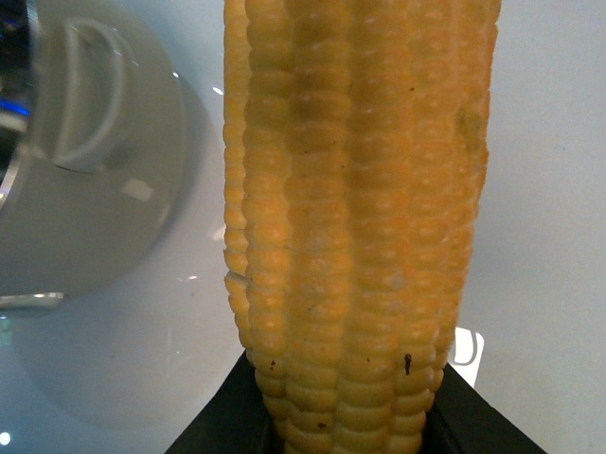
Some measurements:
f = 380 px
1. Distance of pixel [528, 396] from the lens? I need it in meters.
0.242
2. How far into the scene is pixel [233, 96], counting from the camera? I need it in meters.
0.066
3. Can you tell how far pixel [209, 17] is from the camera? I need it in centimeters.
33.2
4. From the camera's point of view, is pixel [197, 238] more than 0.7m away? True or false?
False
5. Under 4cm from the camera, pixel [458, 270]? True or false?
False
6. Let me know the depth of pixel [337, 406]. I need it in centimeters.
6.3
